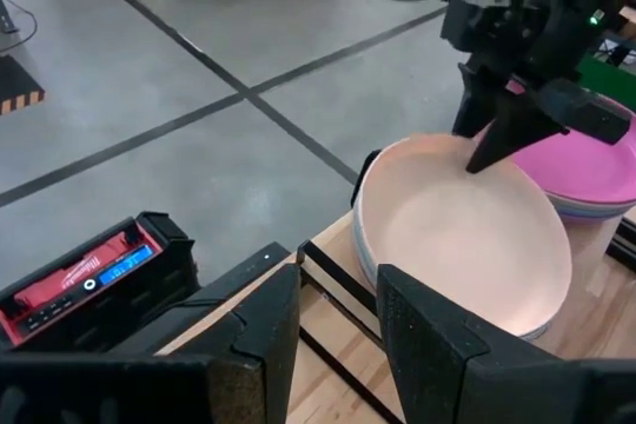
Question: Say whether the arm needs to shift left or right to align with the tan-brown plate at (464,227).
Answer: right

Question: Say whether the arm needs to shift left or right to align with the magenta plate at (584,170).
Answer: right

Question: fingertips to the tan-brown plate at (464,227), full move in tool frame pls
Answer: right by 4.9 in, down by 2.7 in, forward by 8.3 in

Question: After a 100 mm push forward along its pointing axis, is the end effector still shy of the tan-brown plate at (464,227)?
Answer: yes

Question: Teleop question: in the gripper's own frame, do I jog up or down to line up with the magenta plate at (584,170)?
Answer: down

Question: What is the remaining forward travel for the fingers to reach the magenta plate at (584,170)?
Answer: 11.4 in

